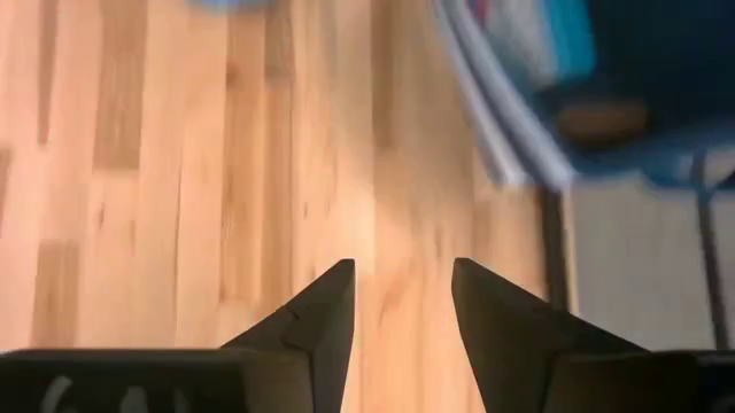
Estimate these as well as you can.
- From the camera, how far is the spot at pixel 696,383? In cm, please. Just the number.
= 3.6
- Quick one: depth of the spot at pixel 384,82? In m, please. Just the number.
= 0.475
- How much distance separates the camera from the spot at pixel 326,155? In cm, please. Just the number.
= 44.9
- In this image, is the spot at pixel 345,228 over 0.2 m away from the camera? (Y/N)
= Y
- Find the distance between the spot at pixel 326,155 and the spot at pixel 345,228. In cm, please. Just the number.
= 9.1
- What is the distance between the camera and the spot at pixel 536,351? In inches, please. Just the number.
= 2.5
